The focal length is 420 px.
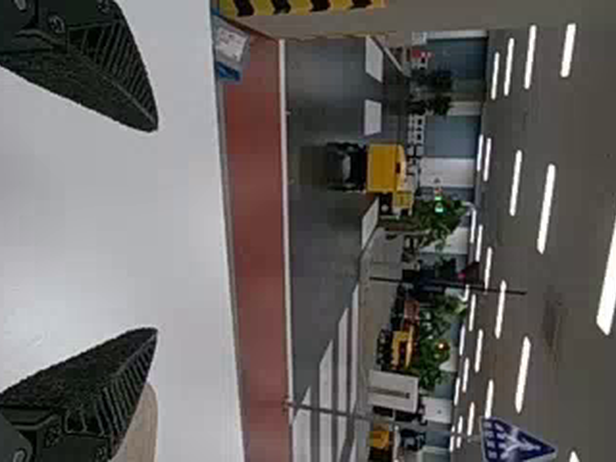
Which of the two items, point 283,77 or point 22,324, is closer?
point 22,324

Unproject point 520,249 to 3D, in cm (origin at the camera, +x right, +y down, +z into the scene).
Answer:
(382.4, 32.9, 735.8)

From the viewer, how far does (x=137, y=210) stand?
15.04 inches

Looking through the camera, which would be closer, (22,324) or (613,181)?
(22,324)

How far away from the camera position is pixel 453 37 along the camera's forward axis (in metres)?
13.036

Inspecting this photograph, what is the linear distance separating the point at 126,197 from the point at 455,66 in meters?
14.690

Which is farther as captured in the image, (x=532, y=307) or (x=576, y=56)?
(x=532, y=307)

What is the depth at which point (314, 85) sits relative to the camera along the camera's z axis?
3882 millimetres

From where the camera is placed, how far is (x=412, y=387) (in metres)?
7.565

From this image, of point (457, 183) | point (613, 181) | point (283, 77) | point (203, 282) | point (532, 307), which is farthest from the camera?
point (457, 183)

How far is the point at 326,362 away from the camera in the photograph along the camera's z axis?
4.932 m

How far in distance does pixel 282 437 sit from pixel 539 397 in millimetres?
3914

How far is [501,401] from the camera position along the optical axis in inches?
308.13

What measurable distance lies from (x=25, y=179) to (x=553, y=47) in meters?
7.618

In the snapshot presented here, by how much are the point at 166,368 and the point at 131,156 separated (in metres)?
0.223

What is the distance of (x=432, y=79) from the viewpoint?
44.220ft

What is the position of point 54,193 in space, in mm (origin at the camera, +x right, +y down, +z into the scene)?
(-180, -27, 300)

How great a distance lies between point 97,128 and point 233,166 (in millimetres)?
2165

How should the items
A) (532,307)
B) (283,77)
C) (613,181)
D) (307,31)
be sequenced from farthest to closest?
(532,307) → (613,181) → (283,77) → (307,31)

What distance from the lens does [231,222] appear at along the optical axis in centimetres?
251.0

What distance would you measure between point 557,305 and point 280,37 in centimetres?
467.4

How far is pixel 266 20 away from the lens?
2245 mm

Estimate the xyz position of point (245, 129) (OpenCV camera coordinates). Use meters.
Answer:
(-0.381, -0.619, 2.559)
